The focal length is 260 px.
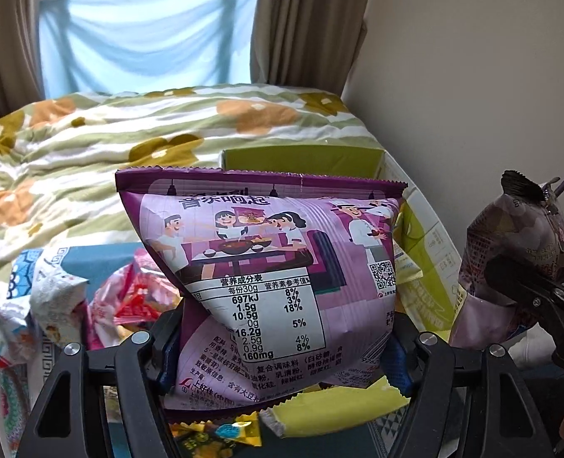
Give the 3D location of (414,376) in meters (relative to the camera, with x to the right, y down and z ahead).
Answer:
(0.041, 0.046, 0.062)

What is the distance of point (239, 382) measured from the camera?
7.1 cm

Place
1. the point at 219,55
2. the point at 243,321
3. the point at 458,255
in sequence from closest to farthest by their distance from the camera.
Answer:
the point at 243,321, the point at 458,255, the point at 219,55

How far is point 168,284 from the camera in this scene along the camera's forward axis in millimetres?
252

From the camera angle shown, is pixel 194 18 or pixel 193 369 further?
pixel 194 18

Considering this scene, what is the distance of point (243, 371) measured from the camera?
0.073 metres

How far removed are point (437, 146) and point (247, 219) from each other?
94.3cm

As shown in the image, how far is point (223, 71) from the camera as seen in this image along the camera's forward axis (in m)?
1.209

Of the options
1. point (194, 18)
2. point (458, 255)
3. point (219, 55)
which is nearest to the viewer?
point (458, 255)

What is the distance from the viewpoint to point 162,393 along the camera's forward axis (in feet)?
0.204

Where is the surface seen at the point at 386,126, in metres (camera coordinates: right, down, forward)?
(0.468, -0.461, 1.023)

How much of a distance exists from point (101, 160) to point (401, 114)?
114.2 centimetres

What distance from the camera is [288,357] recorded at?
72 millimetres

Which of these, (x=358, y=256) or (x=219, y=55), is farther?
(x=219, y=55)

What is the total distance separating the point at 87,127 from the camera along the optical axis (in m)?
0.700

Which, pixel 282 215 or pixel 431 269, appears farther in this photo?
pixel 431 269

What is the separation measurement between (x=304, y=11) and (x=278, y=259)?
1337mm

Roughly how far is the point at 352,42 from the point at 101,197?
1.309 meters

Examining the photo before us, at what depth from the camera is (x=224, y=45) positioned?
1.088m

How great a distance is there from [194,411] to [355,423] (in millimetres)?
136

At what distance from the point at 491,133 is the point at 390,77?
0.558 meters

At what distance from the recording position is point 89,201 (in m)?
0.569

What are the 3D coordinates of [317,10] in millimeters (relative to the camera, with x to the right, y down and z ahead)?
(174, -1083, 925)
